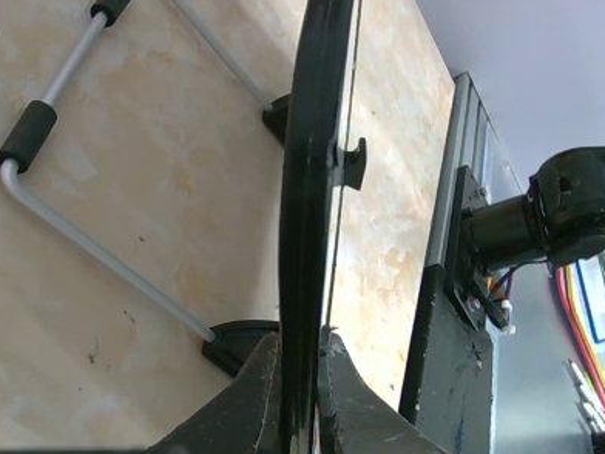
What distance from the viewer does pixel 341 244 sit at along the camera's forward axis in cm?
38.0

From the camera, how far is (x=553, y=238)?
0.511 m

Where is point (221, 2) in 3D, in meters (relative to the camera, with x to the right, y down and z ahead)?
(-0.045, -0.125, 0.345)

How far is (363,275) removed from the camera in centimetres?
39.4

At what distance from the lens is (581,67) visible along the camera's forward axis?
76.2 centimetres

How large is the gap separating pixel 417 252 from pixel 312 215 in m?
0.418

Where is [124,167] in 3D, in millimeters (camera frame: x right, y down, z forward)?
(-72, -24, 243)

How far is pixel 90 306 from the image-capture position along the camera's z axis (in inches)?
8.22

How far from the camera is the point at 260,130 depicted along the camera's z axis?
0.338 m

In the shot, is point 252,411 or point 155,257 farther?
point 155,257

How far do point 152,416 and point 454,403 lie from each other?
0.293 meters

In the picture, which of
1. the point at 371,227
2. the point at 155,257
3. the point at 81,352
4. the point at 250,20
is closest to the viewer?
the point at 81,352

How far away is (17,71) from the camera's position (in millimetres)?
214

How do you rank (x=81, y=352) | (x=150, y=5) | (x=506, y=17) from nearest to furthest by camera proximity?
(x=81, y=352) < (x=150, y=5) < (x=506, y=17)

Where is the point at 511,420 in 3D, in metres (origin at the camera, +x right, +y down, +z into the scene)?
(0.198, 0.184, 0.559)

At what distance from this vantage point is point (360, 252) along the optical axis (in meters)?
0.401

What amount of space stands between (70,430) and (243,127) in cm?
18.6

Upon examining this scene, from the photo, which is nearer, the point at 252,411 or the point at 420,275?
the point at 252,411

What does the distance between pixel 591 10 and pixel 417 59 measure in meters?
0.242

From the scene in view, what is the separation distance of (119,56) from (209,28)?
0.240 ft

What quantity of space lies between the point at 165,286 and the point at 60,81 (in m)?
0.087

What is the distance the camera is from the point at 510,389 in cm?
58.1
